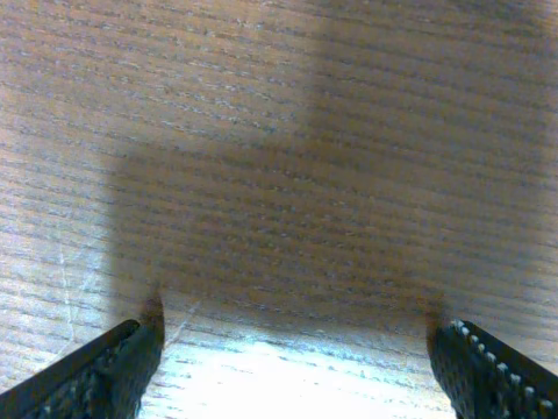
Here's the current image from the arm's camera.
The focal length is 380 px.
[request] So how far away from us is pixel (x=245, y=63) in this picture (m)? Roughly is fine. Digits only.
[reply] 0.09
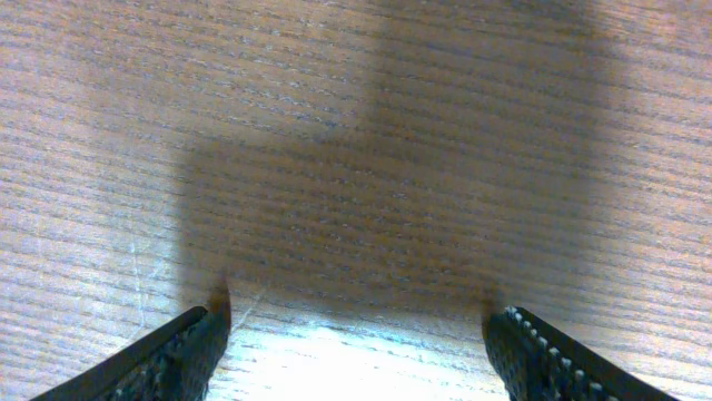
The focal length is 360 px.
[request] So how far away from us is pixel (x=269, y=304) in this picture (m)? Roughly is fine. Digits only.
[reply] 0.10
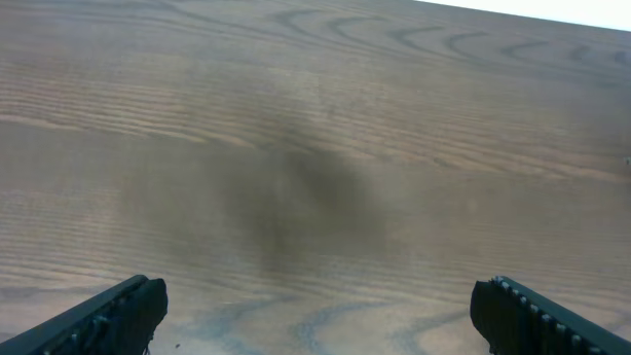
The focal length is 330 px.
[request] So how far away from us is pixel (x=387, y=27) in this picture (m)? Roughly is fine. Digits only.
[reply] 0.56
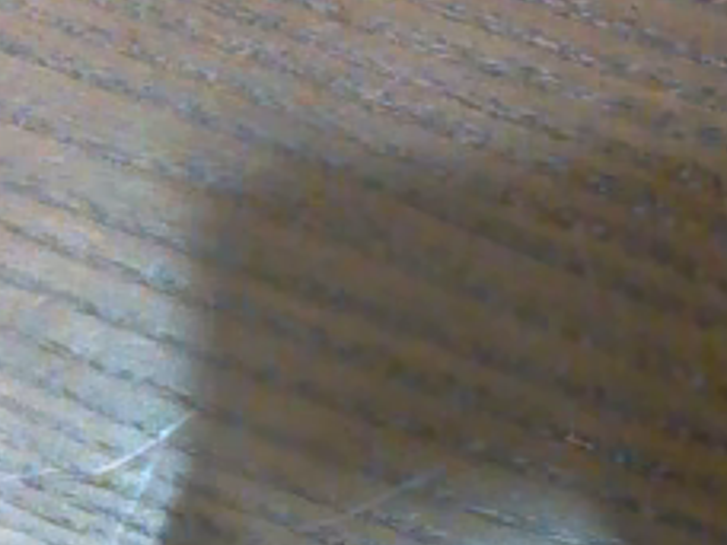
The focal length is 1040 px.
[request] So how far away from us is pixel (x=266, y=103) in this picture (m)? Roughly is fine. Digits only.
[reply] 0.09
